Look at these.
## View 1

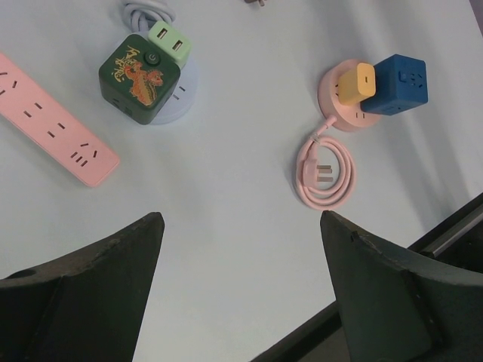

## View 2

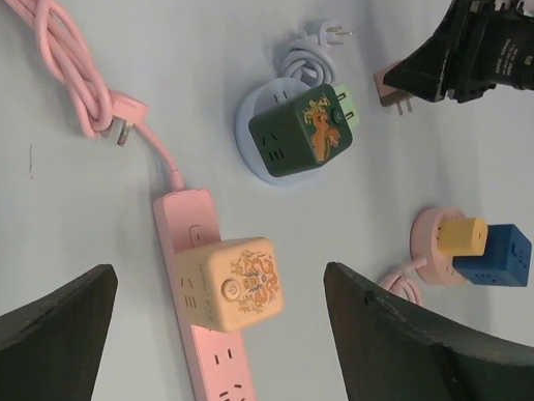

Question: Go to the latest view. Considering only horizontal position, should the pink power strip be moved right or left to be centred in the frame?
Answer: right

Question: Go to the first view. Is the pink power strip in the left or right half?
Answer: left

